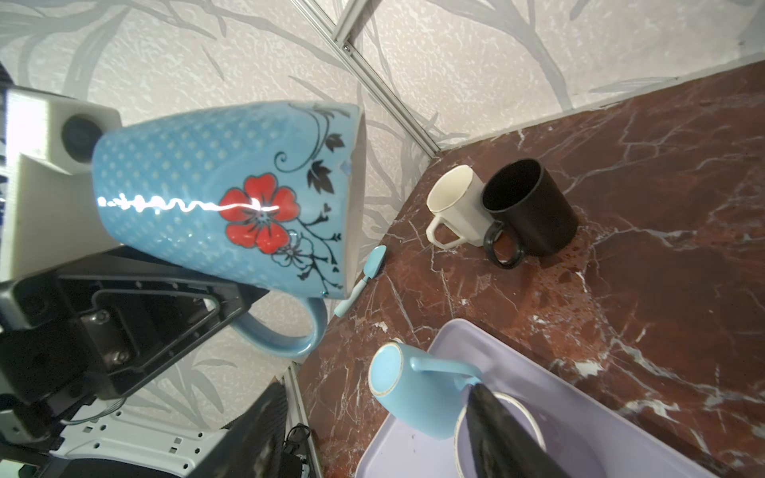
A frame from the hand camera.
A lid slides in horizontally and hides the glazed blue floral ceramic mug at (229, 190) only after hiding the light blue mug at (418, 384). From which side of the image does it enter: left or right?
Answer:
right
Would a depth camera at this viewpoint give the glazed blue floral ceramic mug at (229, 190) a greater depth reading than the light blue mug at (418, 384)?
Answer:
no
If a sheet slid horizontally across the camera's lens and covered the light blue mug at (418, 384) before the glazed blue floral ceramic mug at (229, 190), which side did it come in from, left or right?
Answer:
right
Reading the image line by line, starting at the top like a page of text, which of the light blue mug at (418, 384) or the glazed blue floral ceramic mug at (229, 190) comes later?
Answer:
the light blue mug
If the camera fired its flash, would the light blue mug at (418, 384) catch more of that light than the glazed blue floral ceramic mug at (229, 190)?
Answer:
no
